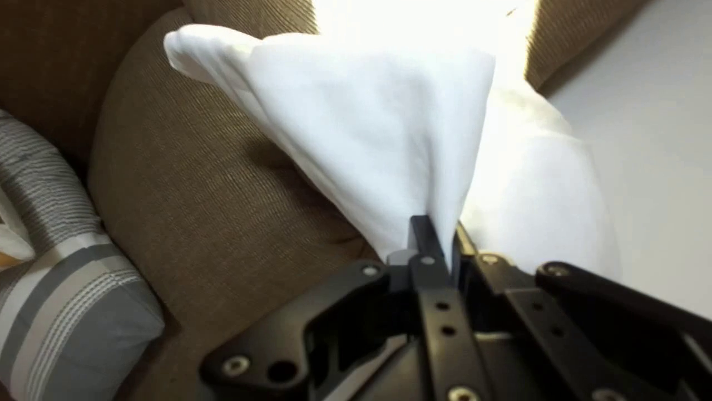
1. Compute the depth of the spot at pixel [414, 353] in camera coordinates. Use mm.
About 90 mm.
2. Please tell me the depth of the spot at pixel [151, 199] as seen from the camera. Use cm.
Close to 51.4 cm.
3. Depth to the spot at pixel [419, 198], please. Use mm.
162 mm, roughly.
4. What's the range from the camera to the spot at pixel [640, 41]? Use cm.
The spot at pixel [640, 41] sits about 43.4 cm away.
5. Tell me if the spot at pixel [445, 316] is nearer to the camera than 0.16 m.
Yes
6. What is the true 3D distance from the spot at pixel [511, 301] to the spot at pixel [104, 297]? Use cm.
52.9 cm or so.
